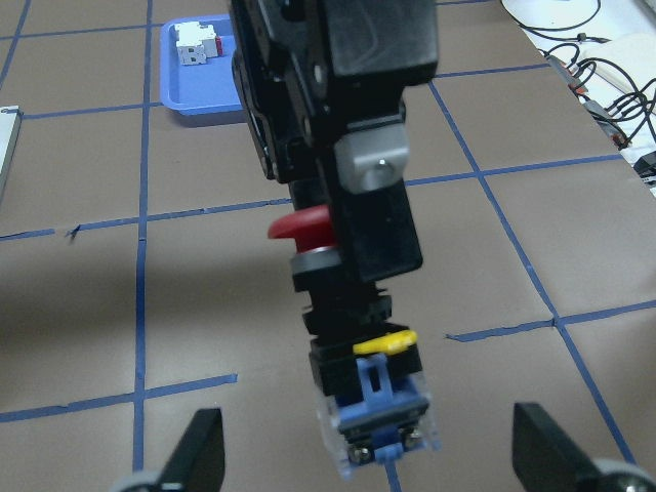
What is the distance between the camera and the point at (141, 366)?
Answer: 515 millimetres
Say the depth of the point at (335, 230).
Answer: 193 millimetres
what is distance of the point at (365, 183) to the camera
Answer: 178 millimetres
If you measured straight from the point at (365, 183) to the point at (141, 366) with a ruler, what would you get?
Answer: 429 millimetres
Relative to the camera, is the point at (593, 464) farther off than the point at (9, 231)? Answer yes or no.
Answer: no
